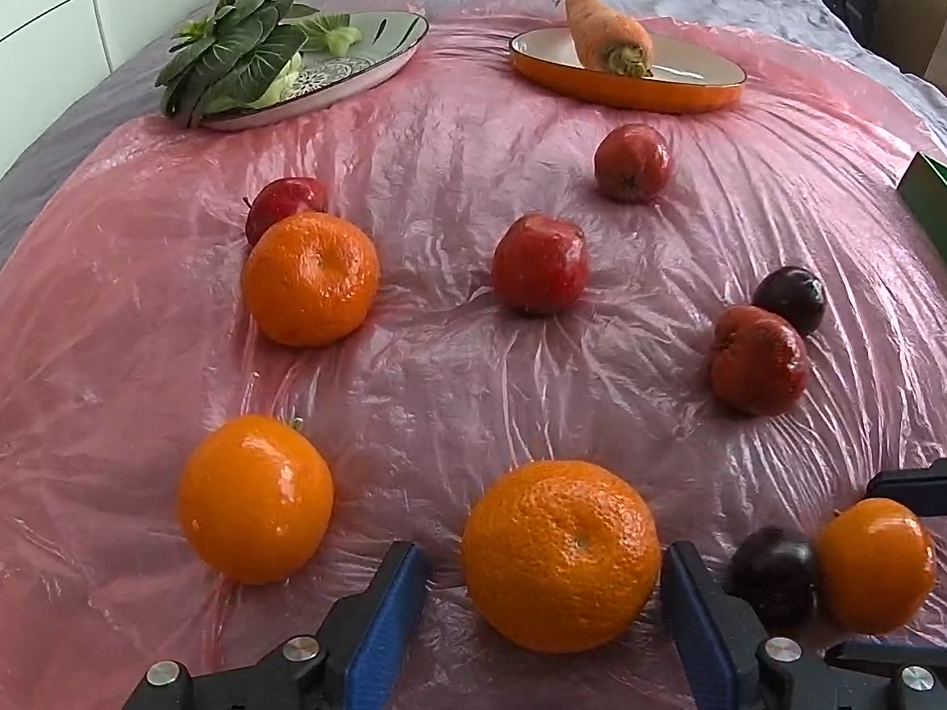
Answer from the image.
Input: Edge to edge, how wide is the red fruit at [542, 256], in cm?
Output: 3.0 cm
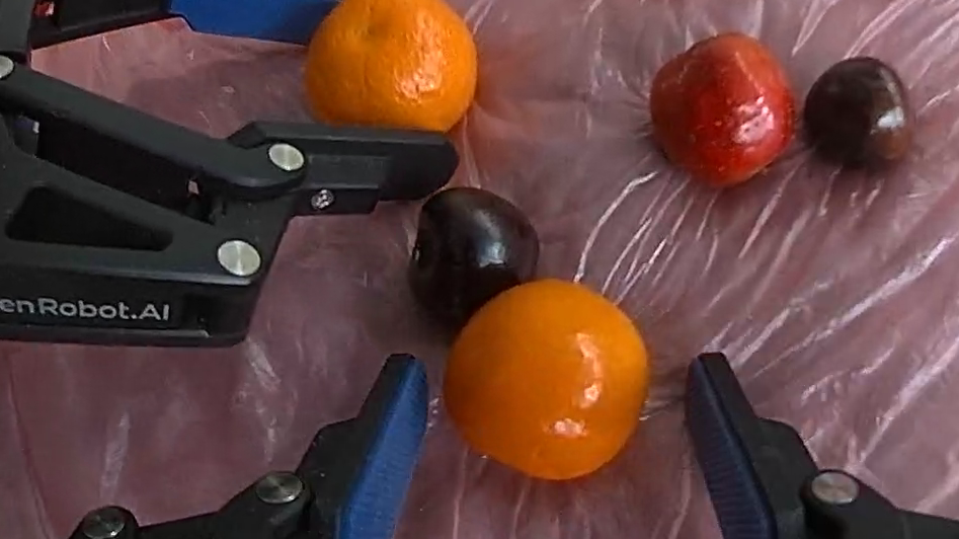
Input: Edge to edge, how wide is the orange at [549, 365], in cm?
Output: 3.6 cm
